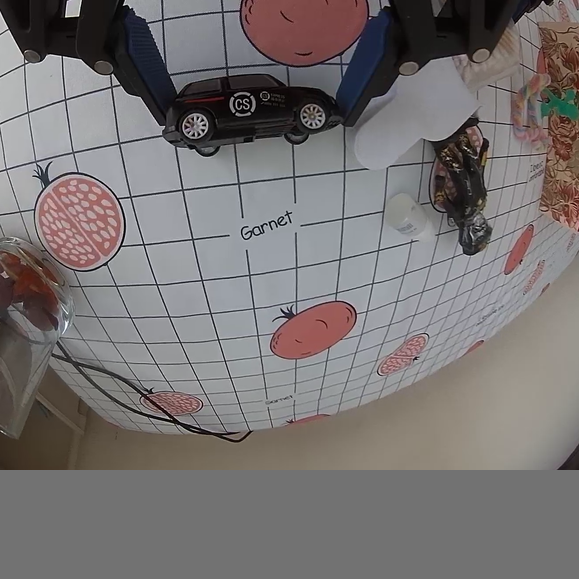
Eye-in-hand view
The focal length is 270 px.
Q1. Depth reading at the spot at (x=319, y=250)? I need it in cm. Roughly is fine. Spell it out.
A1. seventeen centimetres

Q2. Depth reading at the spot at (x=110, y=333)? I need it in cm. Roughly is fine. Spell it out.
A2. seventeen centimetres

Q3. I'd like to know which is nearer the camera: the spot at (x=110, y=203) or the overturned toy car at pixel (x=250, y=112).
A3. the overturned toy car at pixel (x=250, y=112)

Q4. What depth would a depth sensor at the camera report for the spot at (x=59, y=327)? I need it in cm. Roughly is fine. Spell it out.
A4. twelve centimetres

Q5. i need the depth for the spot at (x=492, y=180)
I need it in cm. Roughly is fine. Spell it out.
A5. nineteen centimetres

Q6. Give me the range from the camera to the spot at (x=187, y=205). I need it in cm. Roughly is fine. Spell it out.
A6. thirteen centimetres

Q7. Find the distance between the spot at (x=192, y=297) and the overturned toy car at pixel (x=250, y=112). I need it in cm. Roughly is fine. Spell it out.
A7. twelve centimetres

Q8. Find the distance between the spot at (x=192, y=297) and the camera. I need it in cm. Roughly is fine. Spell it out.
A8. sixteen centimetres

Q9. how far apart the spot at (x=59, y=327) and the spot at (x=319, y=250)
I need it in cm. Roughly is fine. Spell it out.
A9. eighteen centimetres

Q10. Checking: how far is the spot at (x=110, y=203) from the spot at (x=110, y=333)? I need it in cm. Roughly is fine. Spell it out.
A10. eleven centimetres

